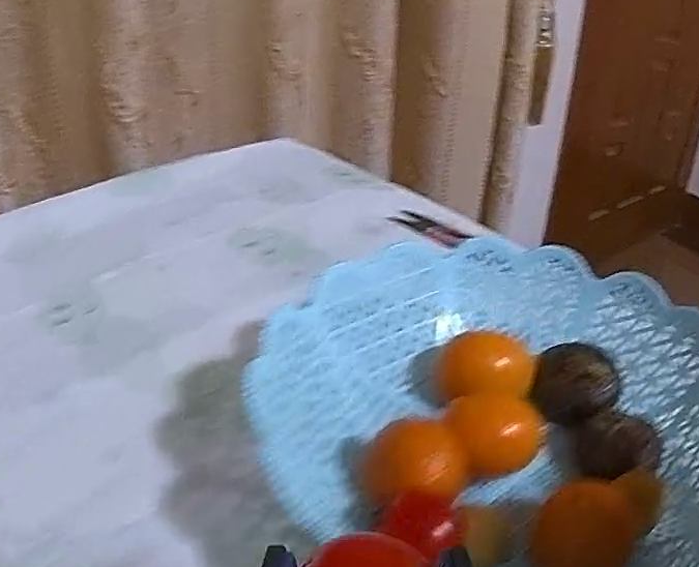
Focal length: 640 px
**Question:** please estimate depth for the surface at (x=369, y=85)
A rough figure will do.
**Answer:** 86 centimetres

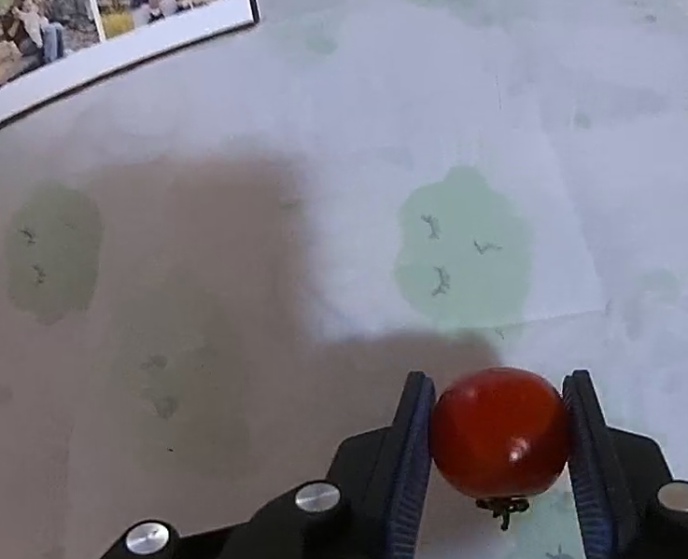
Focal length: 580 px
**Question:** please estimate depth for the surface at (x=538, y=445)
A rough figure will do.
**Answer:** 10 centimetres

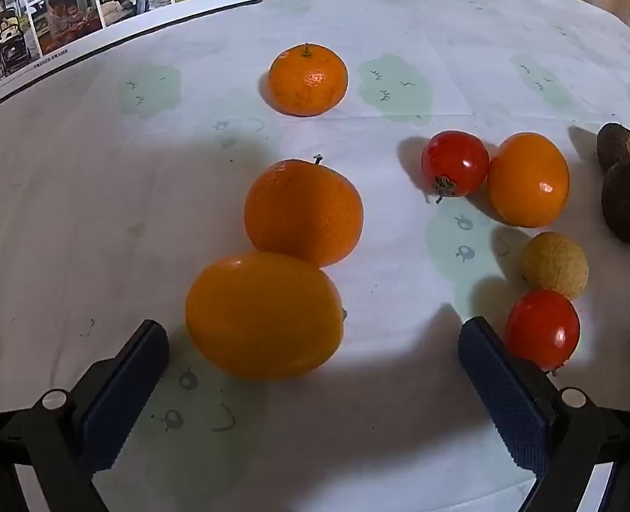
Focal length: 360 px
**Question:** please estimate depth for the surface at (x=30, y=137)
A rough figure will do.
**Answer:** 18 centimetres

